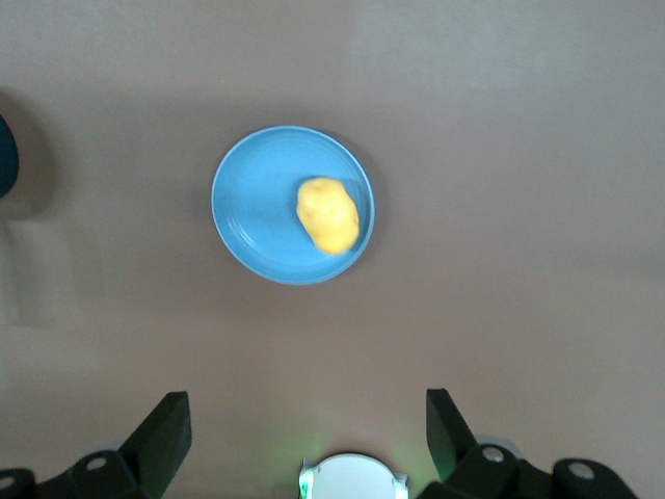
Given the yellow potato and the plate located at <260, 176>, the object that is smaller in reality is the yellow potato.
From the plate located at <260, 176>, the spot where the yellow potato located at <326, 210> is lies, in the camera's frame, 8.2 cm to the right, 4.6 cm down and 3.7 cm back.
